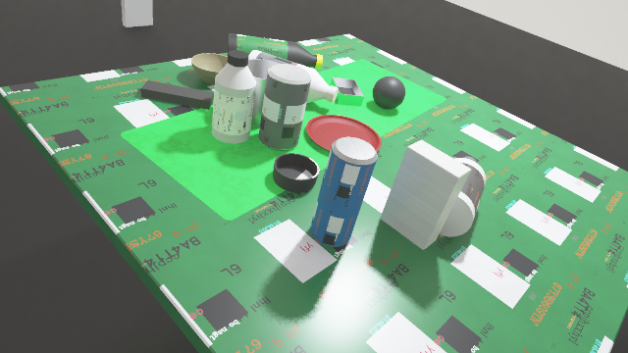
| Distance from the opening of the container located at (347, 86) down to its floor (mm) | 20 |
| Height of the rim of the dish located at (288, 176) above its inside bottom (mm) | 20 |
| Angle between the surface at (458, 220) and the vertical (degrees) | 0 |
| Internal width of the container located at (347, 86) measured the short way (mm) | 48 |
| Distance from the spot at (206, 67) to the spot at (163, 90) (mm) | 142 |
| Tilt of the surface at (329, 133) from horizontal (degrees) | 0 |
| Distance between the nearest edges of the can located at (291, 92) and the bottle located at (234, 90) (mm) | 14 |
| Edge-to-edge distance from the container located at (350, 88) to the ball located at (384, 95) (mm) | 19 |
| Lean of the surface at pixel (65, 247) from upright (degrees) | 90 |
